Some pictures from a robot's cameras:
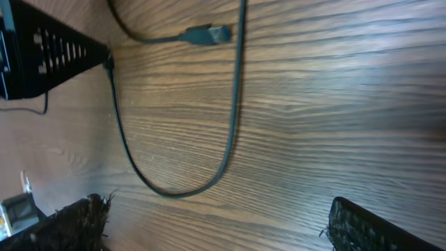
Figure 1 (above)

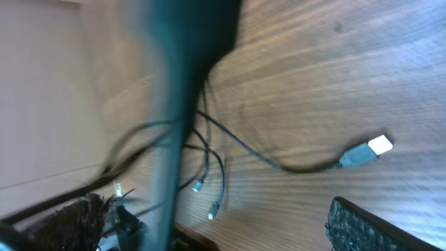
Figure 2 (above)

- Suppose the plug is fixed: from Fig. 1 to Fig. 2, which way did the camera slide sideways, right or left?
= left
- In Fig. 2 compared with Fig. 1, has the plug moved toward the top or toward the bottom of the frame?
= toward the bottom
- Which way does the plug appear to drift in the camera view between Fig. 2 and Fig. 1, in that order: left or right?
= left
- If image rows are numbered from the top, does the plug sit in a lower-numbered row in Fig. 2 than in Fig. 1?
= no
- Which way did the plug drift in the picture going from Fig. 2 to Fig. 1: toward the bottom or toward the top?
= toward the top
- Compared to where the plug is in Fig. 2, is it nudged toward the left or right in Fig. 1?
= left
